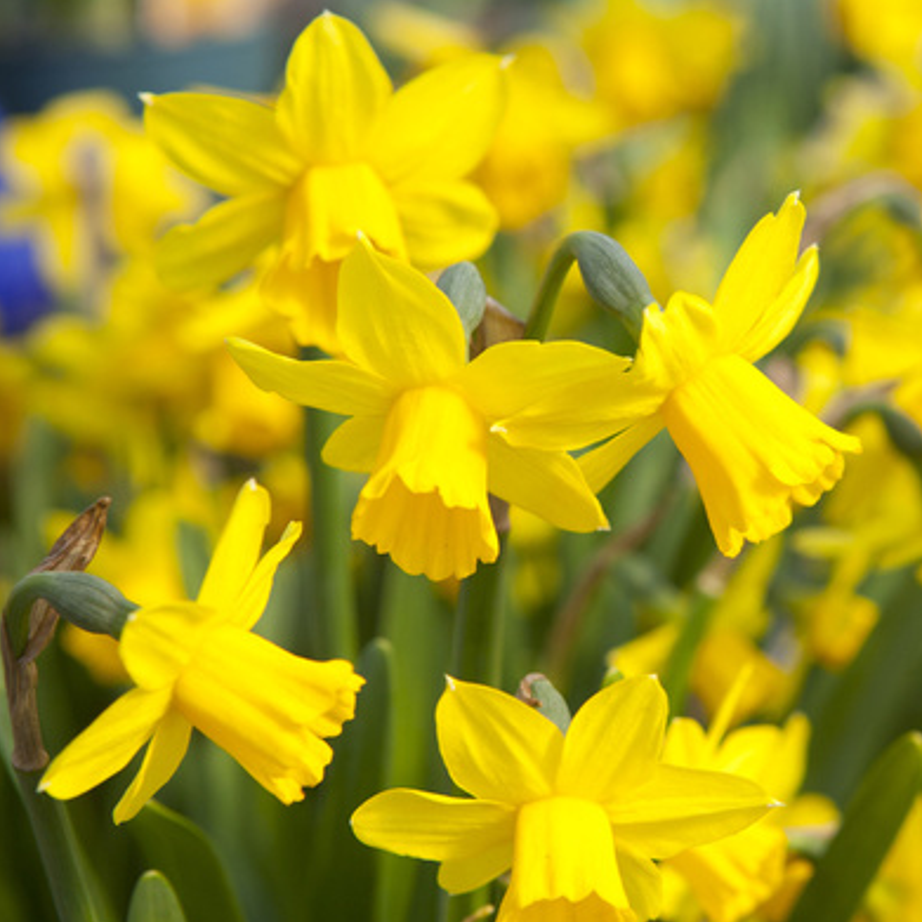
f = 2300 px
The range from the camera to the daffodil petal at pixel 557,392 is 286 mm.
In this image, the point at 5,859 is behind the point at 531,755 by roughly 120 mm.
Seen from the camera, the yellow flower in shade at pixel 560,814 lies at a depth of 289 mm.
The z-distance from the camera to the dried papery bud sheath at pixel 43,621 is 288 mm.
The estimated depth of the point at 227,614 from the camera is 286 mm.
